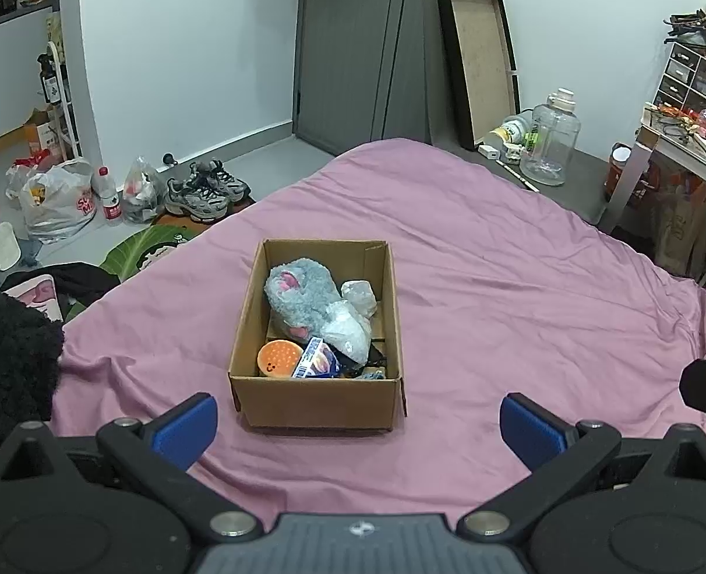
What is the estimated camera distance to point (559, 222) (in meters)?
0.707

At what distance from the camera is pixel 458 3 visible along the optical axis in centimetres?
85.3

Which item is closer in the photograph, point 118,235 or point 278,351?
point 278,351

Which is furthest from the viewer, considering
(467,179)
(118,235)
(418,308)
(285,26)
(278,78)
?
(278,78)

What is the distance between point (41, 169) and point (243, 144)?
32.73 inches

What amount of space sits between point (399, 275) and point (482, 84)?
70.8 cm

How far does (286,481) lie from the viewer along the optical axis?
0.360 m

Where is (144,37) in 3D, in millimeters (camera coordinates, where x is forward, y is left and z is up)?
(1102, 669, 798)

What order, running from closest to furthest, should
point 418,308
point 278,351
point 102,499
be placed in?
point 102,499 → point 278,351 → point 418,308

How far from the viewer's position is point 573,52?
38.12 inches

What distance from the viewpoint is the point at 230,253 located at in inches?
23.31

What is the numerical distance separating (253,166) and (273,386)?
1462mm

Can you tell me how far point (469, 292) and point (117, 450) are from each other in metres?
0.531

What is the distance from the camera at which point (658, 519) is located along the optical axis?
1.97 inches

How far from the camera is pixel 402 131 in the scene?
1.504 meters

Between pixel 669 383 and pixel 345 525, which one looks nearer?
pixel 345 525

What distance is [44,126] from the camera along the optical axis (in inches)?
52.94

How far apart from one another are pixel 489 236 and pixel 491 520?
64.8cm

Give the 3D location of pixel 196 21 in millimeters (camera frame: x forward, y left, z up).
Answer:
(1207, 537, 905)

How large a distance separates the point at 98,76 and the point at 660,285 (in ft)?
5.036

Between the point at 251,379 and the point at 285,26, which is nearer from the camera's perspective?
the point at 251,379

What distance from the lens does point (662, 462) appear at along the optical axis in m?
0.066

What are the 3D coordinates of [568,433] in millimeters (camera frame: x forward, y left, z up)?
(90, -51, -35)
